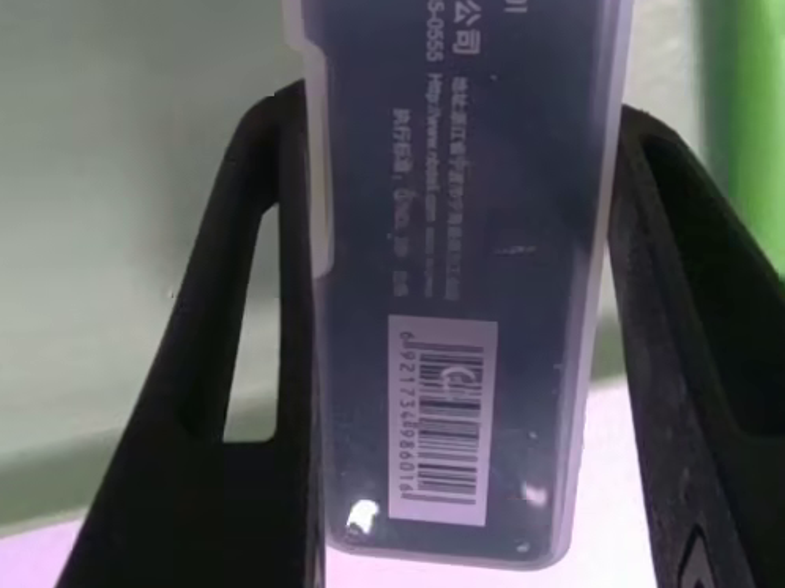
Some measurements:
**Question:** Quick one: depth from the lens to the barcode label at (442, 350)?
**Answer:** Roughly 14.3 centimetres.

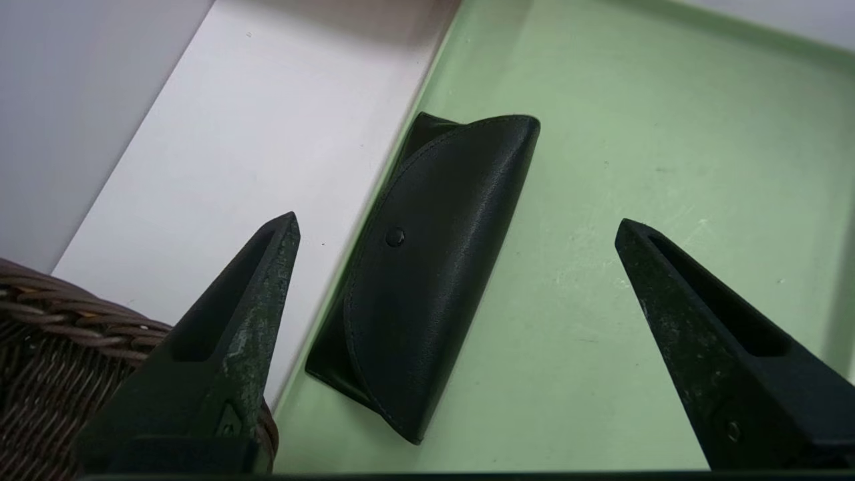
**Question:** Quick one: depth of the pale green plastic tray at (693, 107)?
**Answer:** Roughly 26.3 centimetres.

